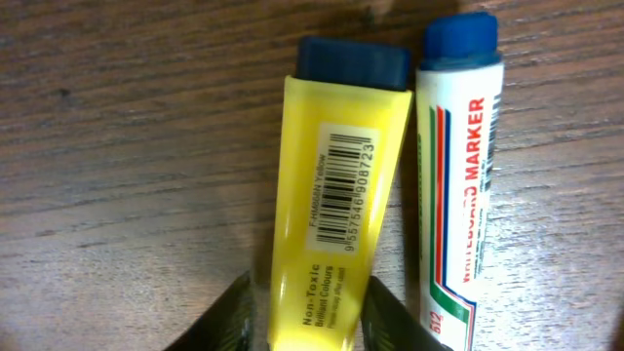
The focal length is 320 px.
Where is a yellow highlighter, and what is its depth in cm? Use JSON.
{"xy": [347, 97], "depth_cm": 6.1}
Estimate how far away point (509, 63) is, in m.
0.071
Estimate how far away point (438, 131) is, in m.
0.063
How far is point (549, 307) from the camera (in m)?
0.099
